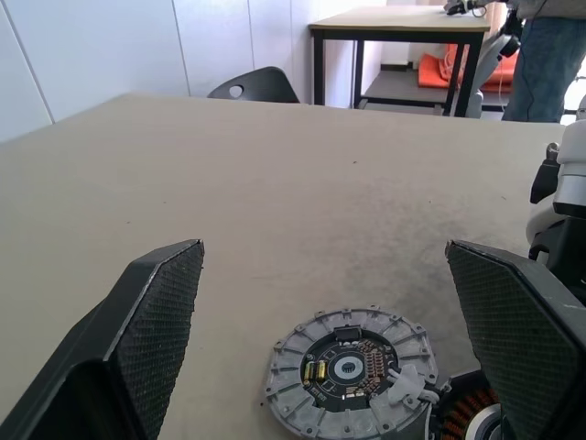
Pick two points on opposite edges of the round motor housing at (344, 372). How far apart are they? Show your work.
Real size ≈ 8.7 cm
Edge pixels: (268, 372), (437, 372)
Size in the image = 437 - 268 = 169 px
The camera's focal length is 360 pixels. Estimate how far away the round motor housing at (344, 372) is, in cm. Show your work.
Depth = focal length × real size / size in the image = 360 × 8.7 / 169 = 18.5 cm
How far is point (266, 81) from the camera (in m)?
1.014
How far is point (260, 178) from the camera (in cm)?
42.5
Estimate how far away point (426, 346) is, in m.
0.186
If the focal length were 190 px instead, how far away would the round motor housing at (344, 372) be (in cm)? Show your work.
Depth = focal length × real size / size in the image = 190 × 8.7 / 169 = 9.8 cm
